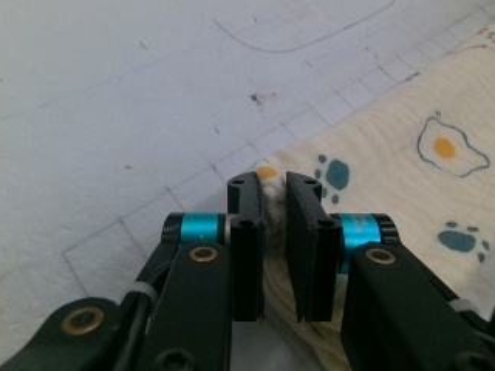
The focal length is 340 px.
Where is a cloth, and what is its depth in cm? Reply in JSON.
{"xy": [441, 158], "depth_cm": 13.5}
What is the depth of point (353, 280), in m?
0.07
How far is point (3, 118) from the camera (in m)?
0.12
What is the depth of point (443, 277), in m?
0.10
